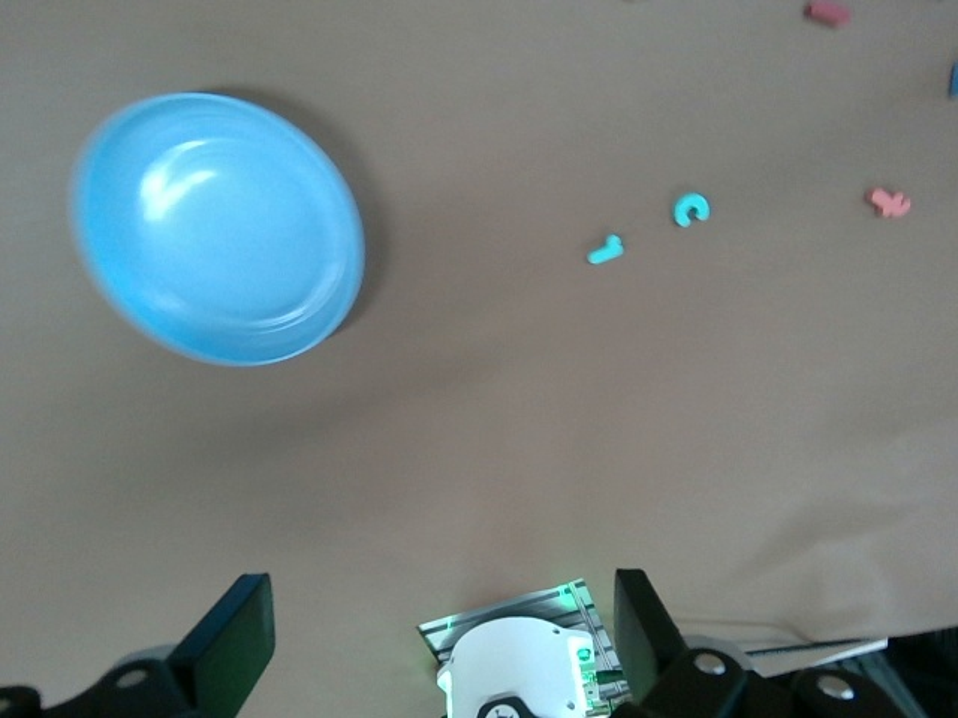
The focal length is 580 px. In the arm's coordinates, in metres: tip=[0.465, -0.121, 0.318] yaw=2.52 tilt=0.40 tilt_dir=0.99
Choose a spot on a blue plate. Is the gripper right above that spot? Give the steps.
Blue plate: at (217, 225)
Going straight down, the gripper lands at: (460, 248)
Error right in the picture ≈ -0.179 m
Error up in the picture ≈ 0.027 m
Picture right, in the arm's axes = (cos(yaw), sin(yaw)) = (cos(2.52), sin(2.52)) = (-0.813, 0.582)
Picture up, in the arm's axes = (-sin(yaw), cos(yaw)) = (-0.582, -0.813)
Move = error right * picture right + error up * picture up = -0.179 * (-0.813, 0.582) + 0.027 * (-0.582, -0.813) = (0.130, -0.126) m
Goal = tip + move = (0.465, -0.121) + (0.130, -0.126) = (0.595, -0.247) m
Distance to move = sqrt(0.130^2 + (-0.126)^2) = 0.181 m
Lined up (within 0.02 m)? 0.181 >= 0.02, so no
